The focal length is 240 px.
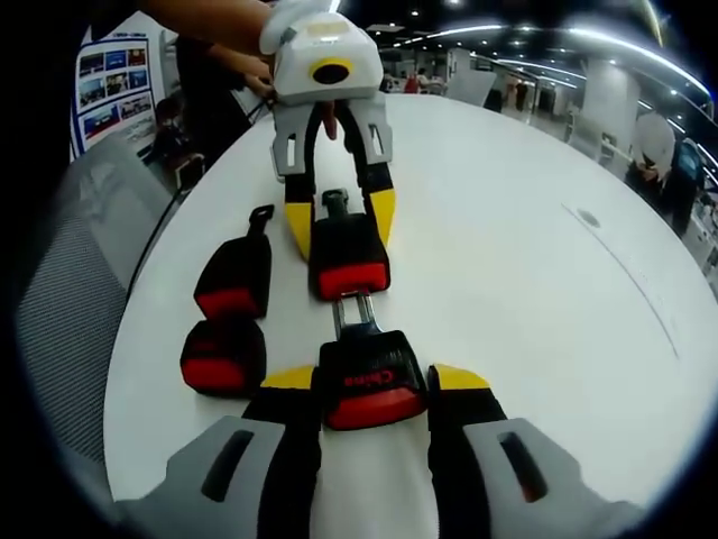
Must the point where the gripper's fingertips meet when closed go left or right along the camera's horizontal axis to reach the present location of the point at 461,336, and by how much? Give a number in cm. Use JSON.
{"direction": "right", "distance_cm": 5.3}

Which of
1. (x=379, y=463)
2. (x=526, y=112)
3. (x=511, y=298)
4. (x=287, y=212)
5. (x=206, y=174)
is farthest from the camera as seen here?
(x=526, y=112)

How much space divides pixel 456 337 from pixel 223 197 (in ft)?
1.110

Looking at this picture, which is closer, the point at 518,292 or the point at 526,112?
the point at 518,292

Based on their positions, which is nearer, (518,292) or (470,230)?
(518,292)

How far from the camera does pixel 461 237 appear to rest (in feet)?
0.636

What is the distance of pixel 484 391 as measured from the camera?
74 millimetres

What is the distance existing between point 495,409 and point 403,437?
52 mm

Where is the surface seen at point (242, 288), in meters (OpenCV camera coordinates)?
(-0.075, 0.014, 0.130)

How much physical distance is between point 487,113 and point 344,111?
1.065m

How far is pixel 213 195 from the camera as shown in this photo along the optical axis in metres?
0.300

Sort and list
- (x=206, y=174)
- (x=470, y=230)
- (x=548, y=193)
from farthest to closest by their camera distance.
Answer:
1. (x=206, y=174)
2. (x=548, y=193)
3. (x=470, y=230)

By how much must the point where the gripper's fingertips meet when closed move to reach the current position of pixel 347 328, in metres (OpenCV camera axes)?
(-0.015, -0.025, 0.008)

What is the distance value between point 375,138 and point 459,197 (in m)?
0.124

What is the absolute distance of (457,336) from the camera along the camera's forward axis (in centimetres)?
12.9

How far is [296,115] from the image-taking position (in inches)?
5.81

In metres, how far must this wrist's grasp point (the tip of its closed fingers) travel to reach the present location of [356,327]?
0.029

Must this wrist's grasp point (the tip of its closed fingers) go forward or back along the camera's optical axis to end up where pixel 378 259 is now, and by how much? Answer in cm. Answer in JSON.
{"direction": "forward", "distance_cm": 2.2}

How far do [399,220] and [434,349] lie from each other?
12.7cm

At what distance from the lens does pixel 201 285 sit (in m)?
0.127

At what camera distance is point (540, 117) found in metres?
3.110

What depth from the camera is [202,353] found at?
9.5 centimetres

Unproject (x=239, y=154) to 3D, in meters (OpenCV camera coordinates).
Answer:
(-0.303, -0.263, 0.464)

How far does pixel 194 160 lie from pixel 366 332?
1.906 m

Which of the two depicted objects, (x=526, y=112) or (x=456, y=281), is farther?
(x=526, y=112)

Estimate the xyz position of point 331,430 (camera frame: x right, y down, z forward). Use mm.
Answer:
(-17, 82, 95)

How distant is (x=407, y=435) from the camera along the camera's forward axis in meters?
0.092
